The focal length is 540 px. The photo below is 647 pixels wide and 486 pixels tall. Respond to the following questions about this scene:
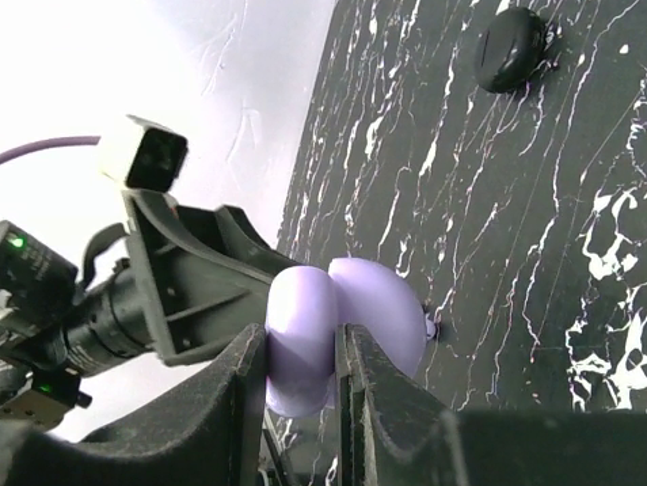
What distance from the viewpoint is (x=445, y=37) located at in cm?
42.3

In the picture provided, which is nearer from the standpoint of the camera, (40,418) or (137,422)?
(137,422)

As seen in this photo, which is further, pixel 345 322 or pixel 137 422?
pixel 345 322

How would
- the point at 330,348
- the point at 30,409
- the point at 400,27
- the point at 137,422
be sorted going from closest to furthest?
1. the point at 137,422
2. the point at 330,348
3. the point at 30,409
4. the point at 400,27

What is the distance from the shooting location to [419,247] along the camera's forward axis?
39.5 centimetres

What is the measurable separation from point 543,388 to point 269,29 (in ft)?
2.080

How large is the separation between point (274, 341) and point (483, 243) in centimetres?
21.4

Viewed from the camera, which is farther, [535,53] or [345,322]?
[535,53]

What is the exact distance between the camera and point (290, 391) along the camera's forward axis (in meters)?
0.144

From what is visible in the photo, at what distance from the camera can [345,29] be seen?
0.670 metres

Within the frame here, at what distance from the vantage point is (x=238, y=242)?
0.352 meters

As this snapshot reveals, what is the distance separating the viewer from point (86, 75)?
695 mm

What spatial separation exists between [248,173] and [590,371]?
0.616 meters

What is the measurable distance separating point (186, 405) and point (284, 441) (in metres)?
0.541

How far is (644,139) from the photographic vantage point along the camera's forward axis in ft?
0.758

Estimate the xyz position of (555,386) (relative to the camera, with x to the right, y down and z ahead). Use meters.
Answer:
(0.110, 0.068, 0.247)

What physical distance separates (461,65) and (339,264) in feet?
0.909

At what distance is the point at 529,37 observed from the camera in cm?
30.0

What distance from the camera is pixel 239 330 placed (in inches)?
11.29

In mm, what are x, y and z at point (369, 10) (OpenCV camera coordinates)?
(51, -255, 598)

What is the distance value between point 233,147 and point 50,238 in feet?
0.914

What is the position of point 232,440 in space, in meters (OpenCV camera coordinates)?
(-0.015, 0.033, 0.088)

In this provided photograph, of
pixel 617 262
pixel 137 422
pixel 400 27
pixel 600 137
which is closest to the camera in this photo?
pixel 137 422
